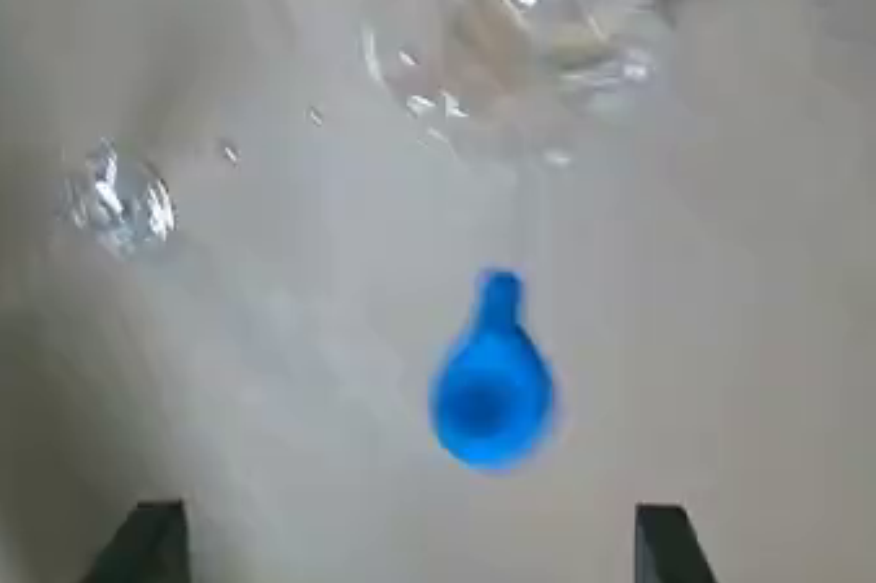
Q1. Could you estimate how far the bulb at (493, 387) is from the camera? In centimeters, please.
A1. About 24.4 centimeters.

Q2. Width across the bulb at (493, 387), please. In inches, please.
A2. About 1.1 inches.

